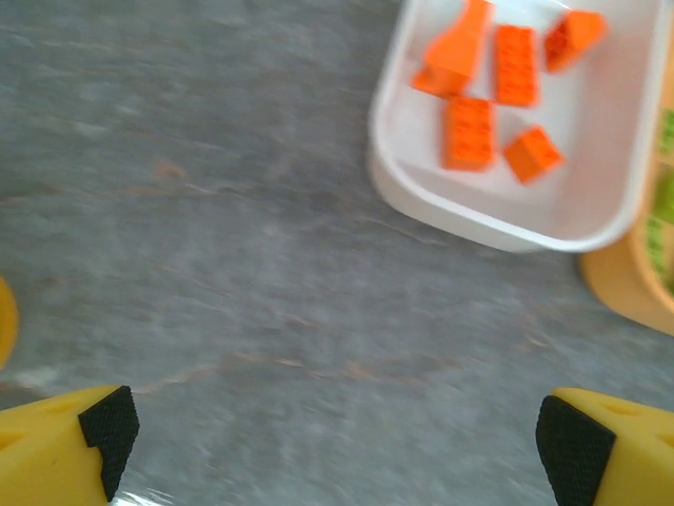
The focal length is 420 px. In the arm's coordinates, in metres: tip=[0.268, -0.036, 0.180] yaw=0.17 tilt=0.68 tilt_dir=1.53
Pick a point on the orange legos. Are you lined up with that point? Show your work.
Orange legos: at (469, 132)
Where the gripper would land, going straight down: (295, 367)
Gap right in the picture: about 0.116 m
Gap up in the picture: about 0.155 m
Picture right, in the arm's axes = (cos(yaw), sin(yaw)) = (cos(0.17), sin(0.17)) = (0.986, 0.169)
Picture up, in the arm's axes = (-sin(yaw), cos(yaw)) = (-0.169, 0.986)
Move = gap right * picture right + gap up * picture up = 0.116 * (0.986, 0.169) + 0.155 * (-0.169, 0.986) = (0.088, 0.172) m
Target = tip + move = (0.268, -0.036) + (0.088, 0.172) = (0.356, 0.136) m
Length of the move = sqrt(0.088^2 + 0.172^2) = 0.193 m
Lined up (within 0.02 m)? 0.193 >= 0.02, so no
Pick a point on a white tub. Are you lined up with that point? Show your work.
White tub: at (600, 169)
Where the gripper would land, going straight down: (295, 367)
Gap right in the picture: about 0.197 m
Gap up in the picture: about 0.124 m
Picture right, in the arm's axes = (cos(yaw), sin(yaw)) = (cos(0.17), sin(0.17)) = (0.986, 0.169)
Picture up, in the arm's axes = (-sin(yaw), cos(yaw)) = (-0.169, 0.986)
Move = gap right * picture right + gap up * picture up = 0.197 * (0.986, 0.169) + 0.124 * (-0.169, 0.986) = (0.173, 0.156) m
Target = tip + move = (0.268, -0.036) + (0.173, 0.156) = (0.441, 0.120) m
Length of the move = sqrt(0.173^2 + 0.156^2) = 0.233 m
Lined up (within 0.02 m)? 0.233 >= 0.02, so no
